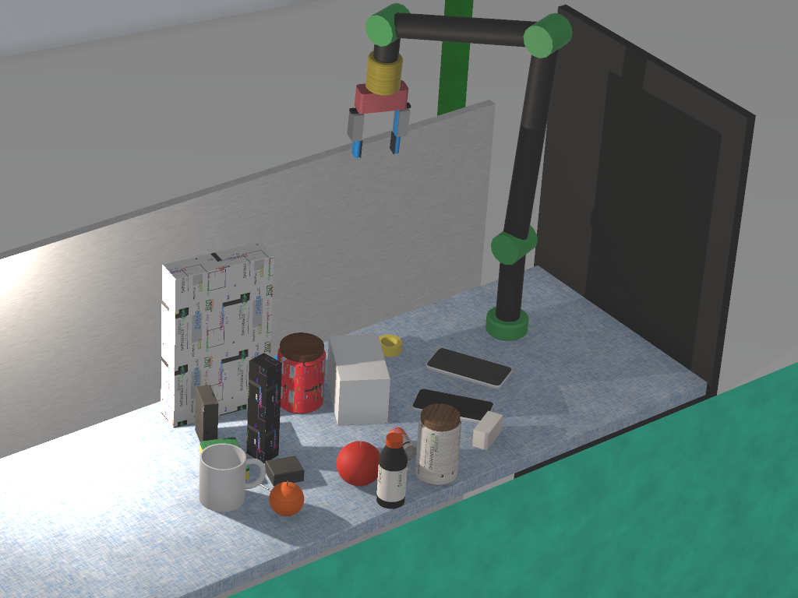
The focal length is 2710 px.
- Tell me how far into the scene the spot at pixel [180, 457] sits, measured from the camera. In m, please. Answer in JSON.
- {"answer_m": 4.83}
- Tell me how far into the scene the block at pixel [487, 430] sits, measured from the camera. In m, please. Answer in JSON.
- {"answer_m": 4.89}
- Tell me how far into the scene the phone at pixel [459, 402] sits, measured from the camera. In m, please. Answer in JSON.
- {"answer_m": 5.02}
